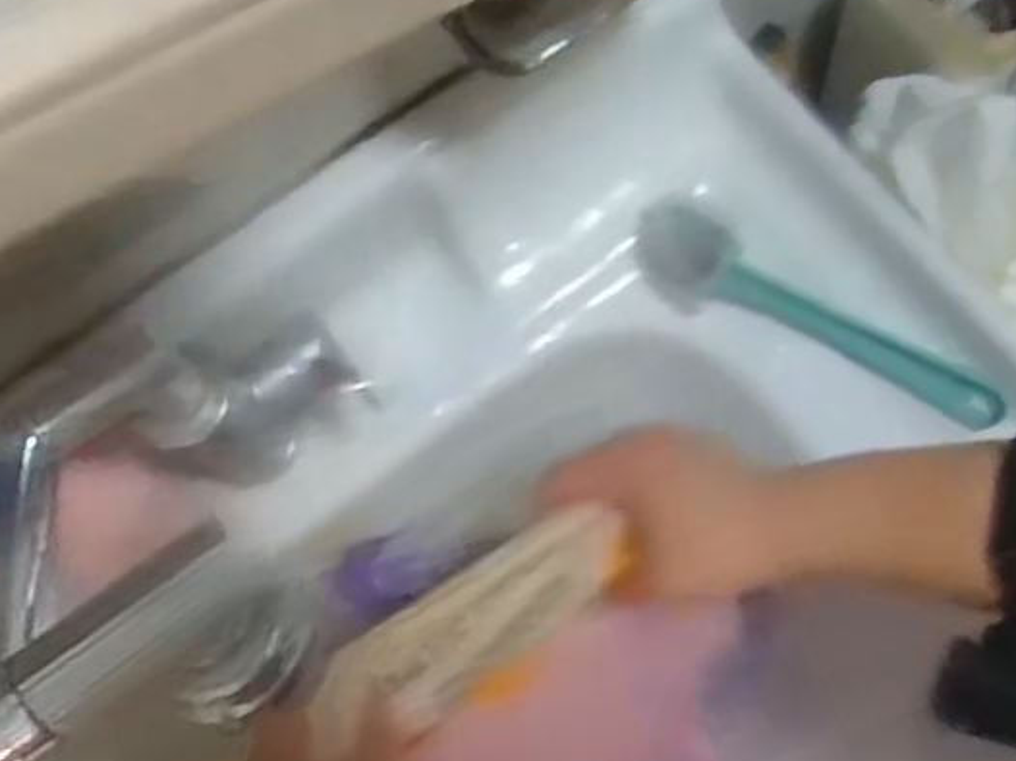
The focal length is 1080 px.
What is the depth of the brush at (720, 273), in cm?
57.8
